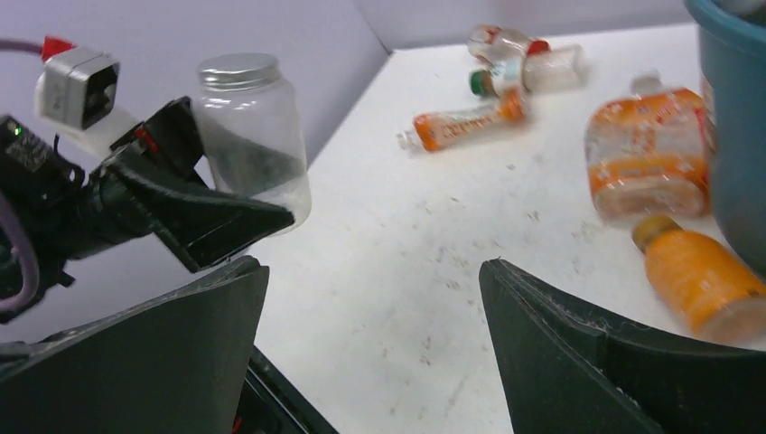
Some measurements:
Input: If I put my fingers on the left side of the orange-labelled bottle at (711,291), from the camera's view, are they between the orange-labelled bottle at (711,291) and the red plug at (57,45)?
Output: yes
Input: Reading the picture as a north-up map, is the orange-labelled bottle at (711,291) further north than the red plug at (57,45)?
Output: no
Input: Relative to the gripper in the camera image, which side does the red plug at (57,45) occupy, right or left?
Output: left
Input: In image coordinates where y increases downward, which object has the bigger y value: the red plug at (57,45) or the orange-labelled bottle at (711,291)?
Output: the orange-labelled bottle
